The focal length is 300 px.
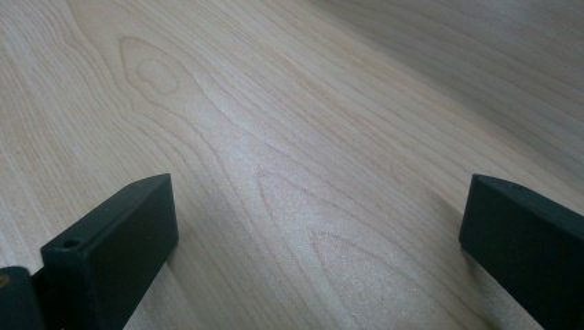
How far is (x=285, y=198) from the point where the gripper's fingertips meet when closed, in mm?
35

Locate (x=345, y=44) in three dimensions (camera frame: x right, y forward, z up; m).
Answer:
(0.019, 0.107, 0.043)

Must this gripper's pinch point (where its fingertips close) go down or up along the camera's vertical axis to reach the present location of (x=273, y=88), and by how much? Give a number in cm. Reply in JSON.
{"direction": "up", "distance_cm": 3.1}

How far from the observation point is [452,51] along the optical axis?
105mm

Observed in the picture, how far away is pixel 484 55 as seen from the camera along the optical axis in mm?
105

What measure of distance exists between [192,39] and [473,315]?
116mm

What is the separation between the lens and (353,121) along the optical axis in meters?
0.091

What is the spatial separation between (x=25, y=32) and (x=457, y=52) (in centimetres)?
15.4

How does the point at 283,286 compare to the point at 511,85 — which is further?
the point at 511,85

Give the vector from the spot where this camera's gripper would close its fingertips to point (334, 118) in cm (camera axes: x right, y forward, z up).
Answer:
(0.4, -2.1, 2.1)

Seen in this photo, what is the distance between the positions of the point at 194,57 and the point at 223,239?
0.211 ft

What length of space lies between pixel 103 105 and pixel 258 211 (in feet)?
0.196

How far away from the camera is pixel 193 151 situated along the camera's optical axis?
0.085 m

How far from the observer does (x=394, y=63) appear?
103 millimetres

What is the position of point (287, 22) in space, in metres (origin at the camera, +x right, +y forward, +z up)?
(-0.002, 0.110, 0.053)

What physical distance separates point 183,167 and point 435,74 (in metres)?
0.086

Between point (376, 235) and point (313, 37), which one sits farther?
point (313, 37)

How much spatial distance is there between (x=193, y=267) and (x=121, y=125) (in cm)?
4.9

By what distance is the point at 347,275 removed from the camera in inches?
2.79

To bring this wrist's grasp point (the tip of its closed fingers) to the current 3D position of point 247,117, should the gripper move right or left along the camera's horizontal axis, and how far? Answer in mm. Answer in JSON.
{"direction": "left", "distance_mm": 22}

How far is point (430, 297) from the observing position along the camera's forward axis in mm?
69

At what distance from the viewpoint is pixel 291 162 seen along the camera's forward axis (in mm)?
84

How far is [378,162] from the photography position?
0.277 feet

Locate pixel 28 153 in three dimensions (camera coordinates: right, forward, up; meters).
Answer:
(-0.074, 0.084, 0.003)

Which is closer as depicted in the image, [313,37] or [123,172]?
[123,172]
